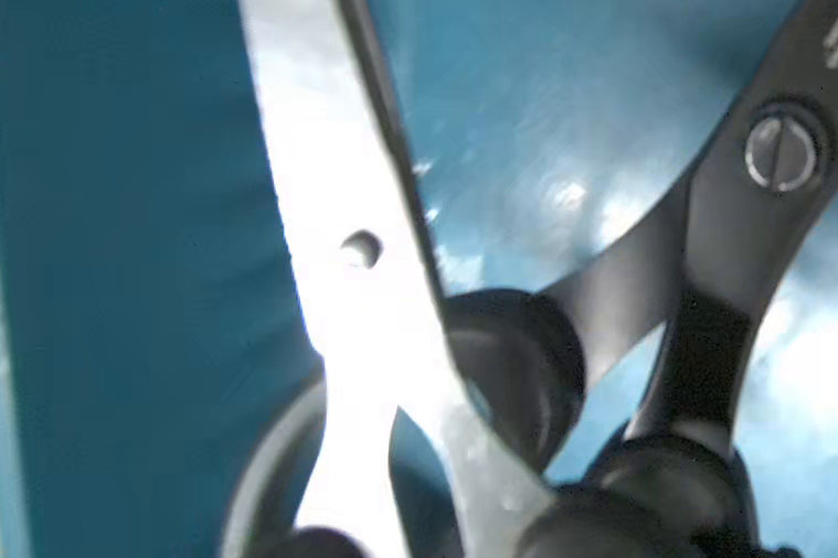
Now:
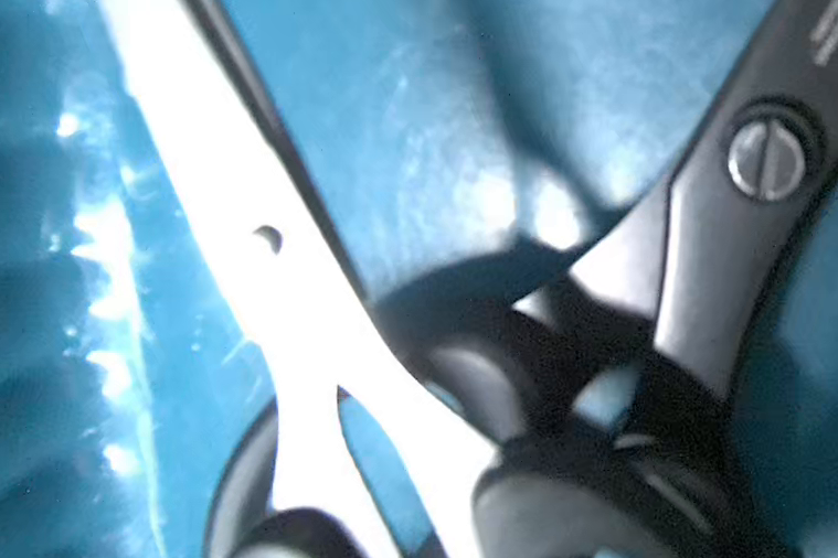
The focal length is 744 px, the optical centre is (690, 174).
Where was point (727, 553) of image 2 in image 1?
on the gripper
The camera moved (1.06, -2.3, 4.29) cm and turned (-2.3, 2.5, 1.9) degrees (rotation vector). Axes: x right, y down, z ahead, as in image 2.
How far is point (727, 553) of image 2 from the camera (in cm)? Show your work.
Same point in image 1: it moves with the camera, so can't triangulate
Estimated depth: about 8.9 cm
